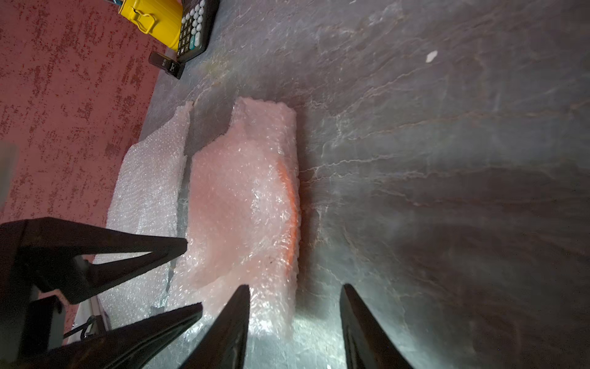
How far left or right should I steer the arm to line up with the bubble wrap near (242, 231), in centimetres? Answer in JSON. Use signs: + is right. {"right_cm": -4.2}
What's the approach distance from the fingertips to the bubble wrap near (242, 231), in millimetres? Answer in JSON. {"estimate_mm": 75}
